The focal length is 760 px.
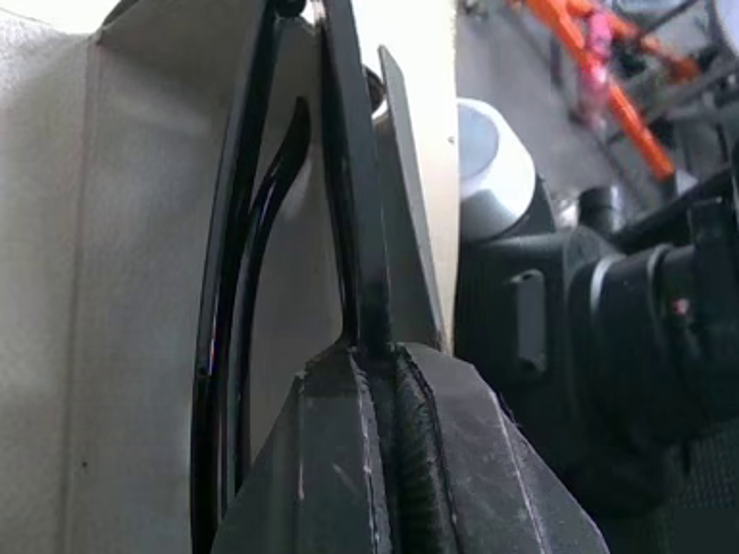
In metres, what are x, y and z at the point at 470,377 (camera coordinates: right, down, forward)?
(0.011, 0.011, 0.082)

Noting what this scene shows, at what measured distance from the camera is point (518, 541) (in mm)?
62

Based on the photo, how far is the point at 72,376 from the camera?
104 millimetres

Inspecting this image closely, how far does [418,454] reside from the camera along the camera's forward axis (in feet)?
0.232

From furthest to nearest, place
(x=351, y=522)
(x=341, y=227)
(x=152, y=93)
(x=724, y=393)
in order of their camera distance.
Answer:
(x=724, y=393), (x=152, y=93), (x=341, y=227), (x=351, y=522)

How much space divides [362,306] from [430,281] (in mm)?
23

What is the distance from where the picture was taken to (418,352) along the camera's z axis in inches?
3.52

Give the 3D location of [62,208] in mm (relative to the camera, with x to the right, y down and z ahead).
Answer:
(-47, -10, 112)

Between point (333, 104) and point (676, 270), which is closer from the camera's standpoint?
point (333, 104)

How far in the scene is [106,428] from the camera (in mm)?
105

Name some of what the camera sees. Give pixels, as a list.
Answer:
- glasses (264,218)

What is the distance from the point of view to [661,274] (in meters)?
0.307

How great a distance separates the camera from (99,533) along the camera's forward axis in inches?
3.90

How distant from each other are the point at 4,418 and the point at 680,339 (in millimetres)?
253

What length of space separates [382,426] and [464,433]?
0.035ft

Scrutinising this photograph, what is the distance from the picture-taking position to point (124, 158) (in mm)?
124

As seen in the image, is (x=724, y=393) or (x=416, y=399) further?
(x=724, y=393)

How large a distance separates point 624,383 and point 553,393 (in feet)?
0.088
